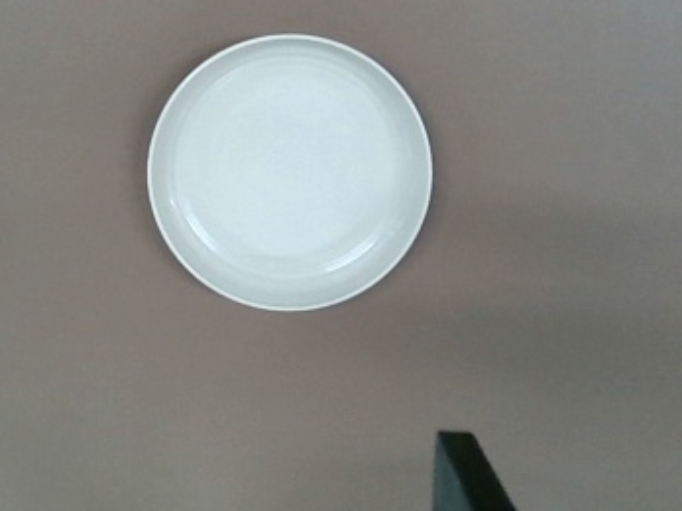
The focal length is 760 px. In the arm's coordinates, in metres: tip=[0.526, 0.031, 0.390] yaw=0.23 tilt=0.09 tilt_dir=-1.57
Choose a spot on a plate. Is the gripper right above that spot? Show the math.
Plate: at (291, 164)
Where the gripper would land: (258, 142)
Offset right in the picture ≈ 0.024 m
Offset up in the picture ≈ -0.016 m
Picture right, in the arm's axes = (cos(yaw), sin(yaw)) = (cos(0.23), sin(0.23)) = (0.974, 0.228)
Picture up, in the arm's axes = (-sin(yaw), cos(yaw)) = (-0.228, 0.974)
Move = offset right × picture right + offset up × picture up = 0.024 × (0.974, 0.228) + (-0.016) × (-0.228, 0.974) = (0.027, -0.010) m
Target = tip + move = (0.526, 0.031) + (0.027, -0.010) = (0.553, 0.021) m
Length of the move = √(0.027² + (-0.010)²) = 0.029 m
Lined up (within 0.02 m)? 0.029 ≥ 0.02, so no
